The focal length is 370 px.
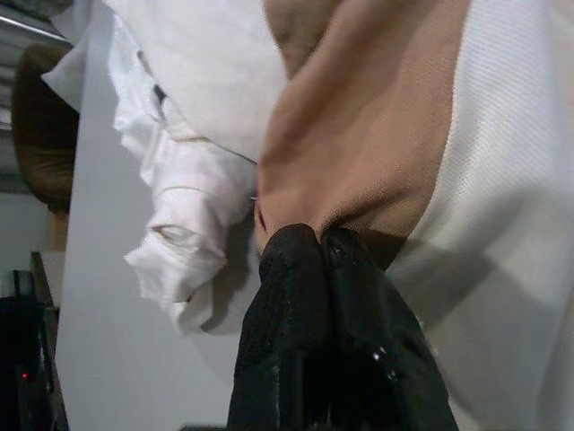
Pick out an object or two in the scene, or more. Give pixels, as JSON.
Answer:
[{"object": "shirt", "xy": [359, 153]}]

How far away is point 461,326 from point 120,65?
1.068 ft

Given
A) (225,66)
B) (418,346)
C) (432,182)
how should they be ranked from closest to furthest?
(418,346) < (432,182) < (225,66)

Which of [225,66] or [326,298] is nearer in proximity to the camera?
[326,298]

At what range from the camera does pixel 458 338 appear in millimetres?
92

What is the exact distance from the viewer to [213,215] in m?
0.158

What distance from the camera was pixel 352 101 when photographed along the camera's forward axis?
9.9 cm

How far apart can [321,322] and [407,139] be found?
0.049 m

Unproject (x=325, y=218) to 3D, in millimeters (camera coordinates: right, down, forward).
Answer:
(9, 0, 95)

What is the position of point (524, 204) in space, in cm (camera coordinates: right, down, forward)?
(4.8, -0.3, 7.5)

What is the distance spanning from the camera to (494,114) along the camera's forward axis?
74mm

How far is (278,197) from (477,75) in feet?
0.213

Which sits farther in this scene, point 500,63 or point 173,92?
point 173,92

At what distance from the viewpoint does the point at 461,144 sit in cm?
8.0

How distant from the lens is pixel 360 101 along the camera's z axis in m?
0.098

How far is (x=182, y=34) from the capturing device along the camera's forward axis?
5.84 inches

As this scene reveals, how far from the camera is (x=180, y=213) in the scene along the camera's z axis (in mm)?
157

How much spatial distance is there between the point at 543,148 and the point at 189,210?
0.413 ft
